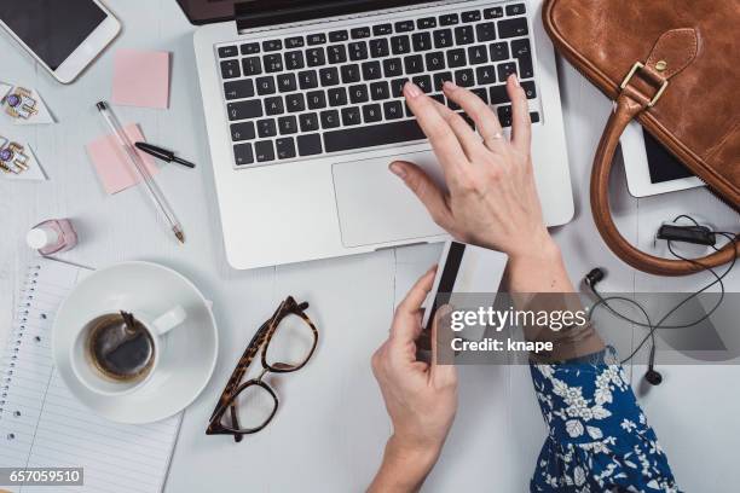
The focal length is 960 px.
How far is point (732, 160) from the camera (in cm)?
83.2
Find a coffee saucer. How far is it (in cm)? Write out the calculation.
Location: (177, 343)
Edges: (88, 276), (192, 400)
Apparent size = √((192 − 88)² + (400 − 276)²) = 162 px
Real size ≈ 14.6 cm
Depth = focal length × real size ÷ apparent size = 960 × 14.6 ÷ 162 = 86.5 cm
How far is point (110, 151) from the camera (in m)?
0.886
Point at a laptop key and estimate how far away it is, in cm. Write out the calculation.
Location: (373, 135)
Edges: (324, 141), (421, 129)
Apparent size = √((421 − 324)² + (141 − 129)²) = 98 px
Real size ≈ 8.6 cm
Depth = focal length × real size ÷ apparent size = 960 × 8.6 ÷ 98 = 84.2 cm
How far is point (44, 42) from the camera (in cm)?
87.1
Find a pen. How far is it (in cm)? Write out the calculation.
Location: (142, 169)
Edges: (99, 102), (184, 242)
Apparent size = √((184 − 99)² + (242 − 102)²) = 164 px
Real size ≈ 15.0 cm
Depth = focal length × real size ÷ apparent size = 960 × 15.0 ÷ 164 = 87.8 cm
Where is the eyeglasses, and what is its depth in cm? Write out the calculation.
Location: (275, 358)
Edges: (224, 434), (307, 303)
Apparent size = √((307 − 224)² + (434 − 303)²) = 155 px
Real size ≈ 14.4 cm
Depth = focal length × real size ÷ apparent size = 960 × 14.4 ÷ 155 = 89.2 cm
